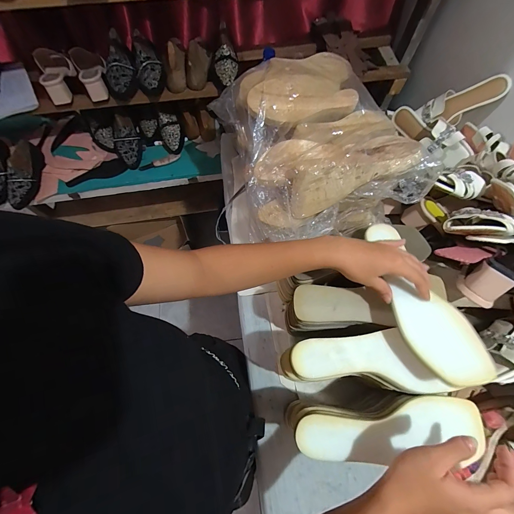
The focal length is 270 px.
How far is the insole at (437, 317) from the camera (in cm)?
38.0
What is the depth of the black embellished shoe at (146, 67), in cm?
77.6
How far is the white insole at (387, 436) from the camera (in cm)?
34.7
